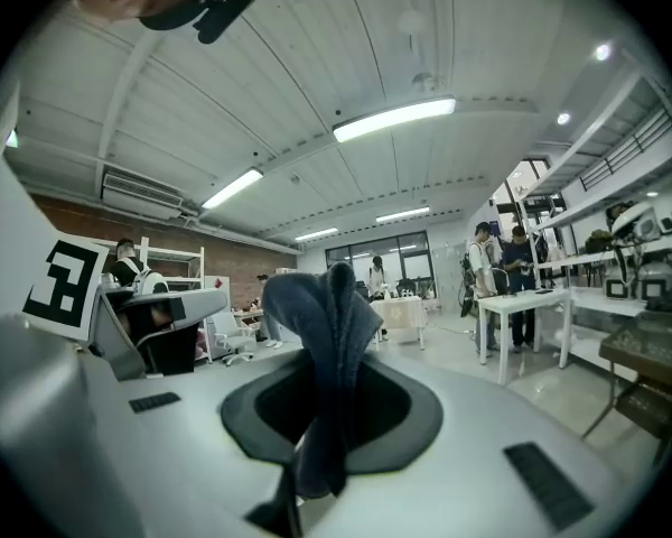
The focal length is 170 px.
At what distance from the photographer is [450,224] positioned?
171.34 inches

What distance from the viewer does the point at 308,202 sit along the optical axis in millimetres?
3340

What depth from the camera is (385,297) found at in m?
2.669

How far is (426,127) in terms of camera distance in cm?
158.6

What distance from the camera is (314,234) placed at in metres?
4.306

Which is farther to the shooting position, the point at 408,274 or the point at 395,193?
the point at 408,274

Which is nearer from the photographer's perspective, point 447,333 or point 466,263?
point 466,263

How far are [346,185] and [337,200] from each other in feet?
1.711

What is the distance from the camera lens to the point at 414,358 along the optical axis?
82.43 inches

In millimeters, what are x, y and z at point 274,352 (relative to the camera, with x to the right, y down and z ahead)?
(-1167, 1606, 2952)

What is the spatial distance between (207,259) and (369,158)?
12.181ft

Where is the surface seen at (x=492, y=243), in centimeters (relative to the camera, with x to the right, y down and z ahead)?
(449.4, -70.9, 381.0)

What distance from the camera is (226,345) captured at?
220.7cm

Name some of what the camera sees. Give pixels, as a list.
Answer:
- cloth [320, 311]

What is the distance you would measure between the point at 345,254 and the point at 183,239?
4393 millimetres

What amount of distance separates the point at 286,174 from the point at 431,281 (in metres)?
4.624

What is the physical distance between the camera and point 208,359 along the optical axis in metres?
2.252

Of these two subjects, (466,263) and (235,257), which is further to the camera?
(235,257)
